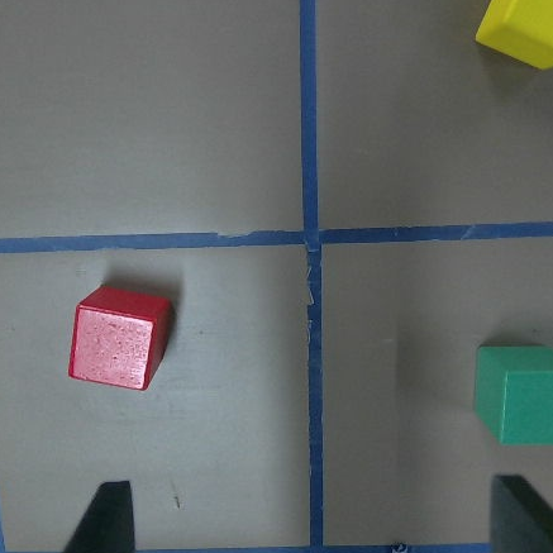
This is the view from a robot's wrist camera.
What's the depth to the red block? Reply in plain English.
The depth is 0.352m.

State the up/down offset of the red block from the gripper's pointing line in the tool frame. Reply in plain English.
Looks like 0.008m up.

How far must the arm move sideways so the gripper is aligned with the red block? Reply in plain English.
0.098m to the left, roughly.

